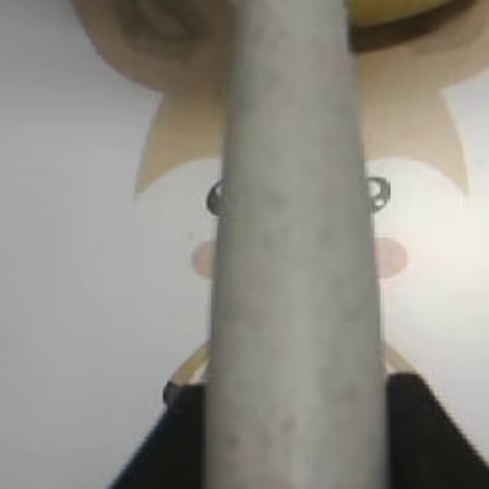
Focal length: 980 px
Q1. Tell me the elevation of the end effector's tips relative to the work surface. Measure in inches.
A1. 5.2 inches.

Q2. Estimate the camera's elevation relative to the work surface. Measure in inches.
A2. 10.0 inches.

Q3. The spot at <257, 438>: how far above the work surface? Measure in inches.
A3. 6.6 inches.

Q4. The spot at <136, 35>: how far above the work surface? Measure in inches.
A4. 0.0 inches.

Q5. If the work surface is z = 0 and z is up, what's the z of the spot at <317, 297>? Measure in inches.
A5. 6.5 inches.

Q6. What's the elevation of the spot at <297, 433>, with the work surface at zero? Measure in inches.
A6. 6.6 inches.

